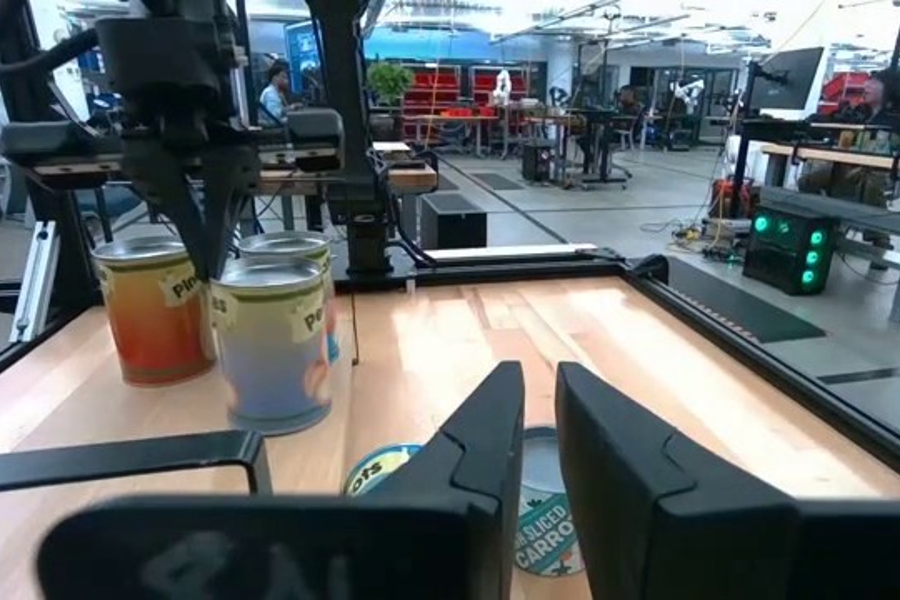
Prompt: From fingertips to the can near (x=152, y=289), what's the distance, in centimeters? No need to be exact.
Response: 37

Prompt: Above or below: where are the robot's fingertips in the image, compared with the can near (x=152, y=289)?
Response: below

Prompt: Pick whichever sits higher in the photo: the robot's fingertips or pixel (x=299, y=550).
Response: the robot's fingertips

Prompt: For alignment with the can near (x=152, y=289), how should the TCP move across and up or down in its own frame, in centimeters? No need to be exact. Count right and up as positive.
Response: -26, -7

